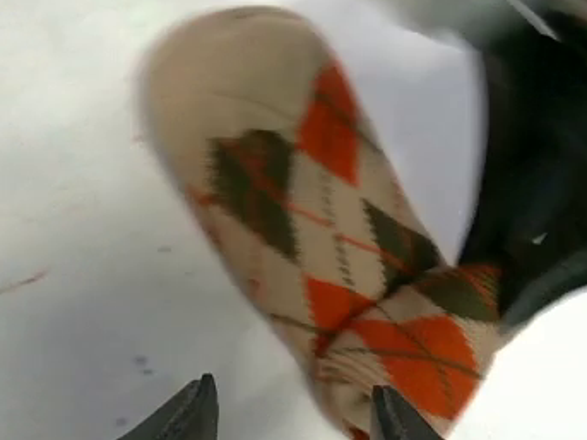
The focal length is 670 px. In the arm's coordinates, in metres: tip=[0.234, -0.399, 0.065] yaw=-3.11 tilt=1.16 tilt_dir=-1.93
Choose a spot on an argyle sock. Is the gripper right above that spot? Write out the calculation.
Argyle sock: at (262, 134)
Going straight down, the gripper lands at: (175, 398)
Error right in the image ~ 0.017 m
Error up in the image ~ 0.078 m
Image right, in the arm's axes = (cos(yaw), sin(yaw)) = (cos(-3.11), sin(-3.11)) = (-1.000, -0.032)
Image up, in the arm's axes = (-sin(yaw), cos(yaw)) = (0.032, -1.000)
Move = error right * image right + error up * image up = 0.017 * (-1.000, -0.032) + 0.078 * (0.032, -1.000) = (-0.015, -0.079) m
Target = tip + move = (0.234, -0.399) + (-0.015, -0.079) = (0.219, -0.478) m
Length of the move = sqrt((-0.015)**2 + (-0.079)**2) = 0.080 m
Lined up (within 0.02 m)? 0.080 >= 0.02, so no
